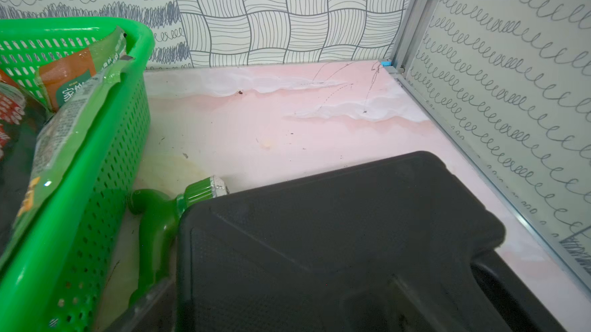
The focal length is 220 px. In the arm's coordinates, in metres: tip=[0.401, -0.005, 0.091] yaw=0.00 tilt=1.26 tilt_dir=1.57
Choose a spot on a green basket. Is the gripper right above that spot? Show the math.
Green basket: at (32, 325)
Where the gripper would land: (278, 295)
Gap right in the image ≈ -0.081 m
Gap up in the image ≈ -0.017 m
Image right, in the arm's axes = (cos(yaw), sin(yaw)) = (cos(0.00), sin(0.00)) = (1.000, 0.000)
Image up, in the arm's axes = (-sin(yaw), cos(yaw)) = (0.000, 1.000)
Move = gap right × image right + gap up × image up = -0.081 × (1.000, 0.000) + (-0.017) × (0.000, 1.000) = (-0.081, -0.017) m
Goal = tip + move = (0.401, -0.005) + (-0.081, -0.017) = (0.320, -0.022) m
Distance to move = √((-0.081)² + (-0.017)²) = 0.083 m
Lined up (within 0.02 m)? 0.083 ≥ 0.02, so no
